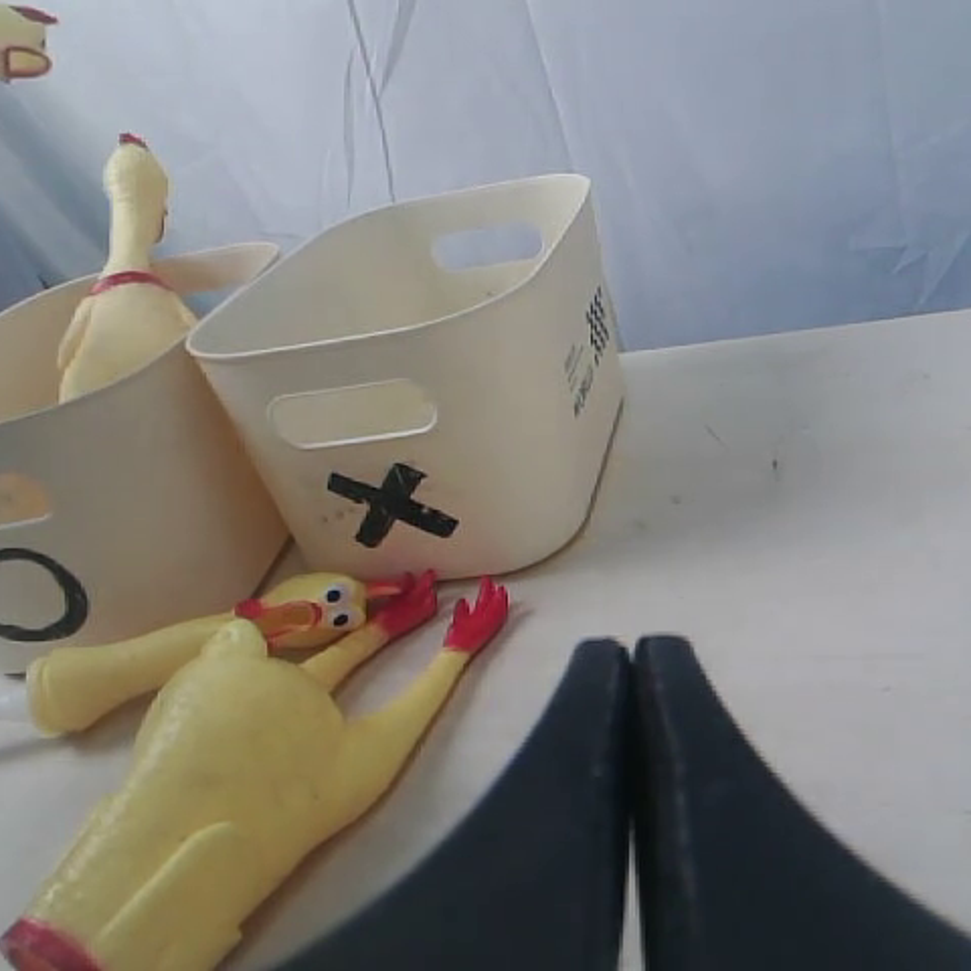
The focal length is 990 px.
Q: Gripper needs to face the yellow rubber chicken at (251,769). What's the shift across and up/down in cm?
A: left: 12.5; down: 14.9
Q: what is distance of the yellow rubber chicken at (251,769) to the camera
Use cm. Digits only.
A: 33.7
